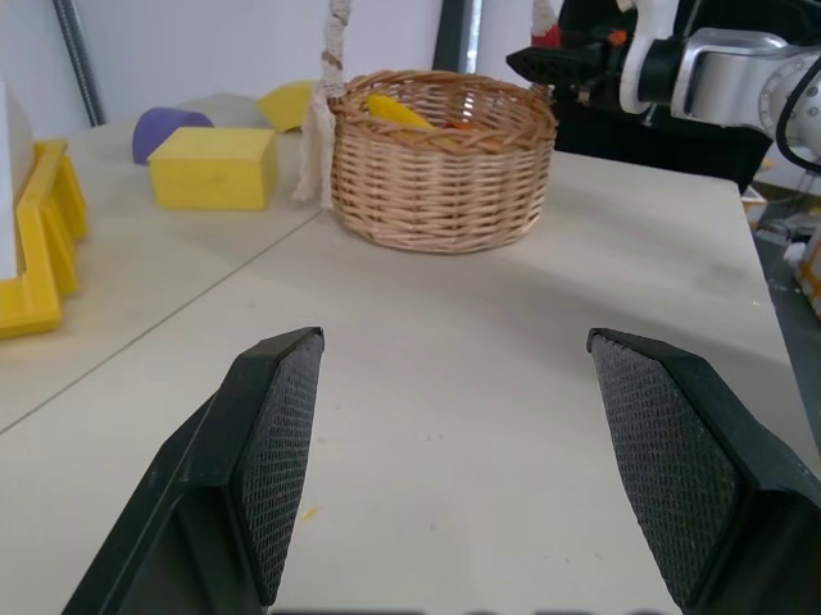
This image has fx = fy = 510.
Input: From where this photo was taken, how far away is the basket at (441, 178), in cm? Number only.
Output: 39.0
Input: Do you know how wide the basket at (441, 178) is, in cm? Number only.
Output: 18.4
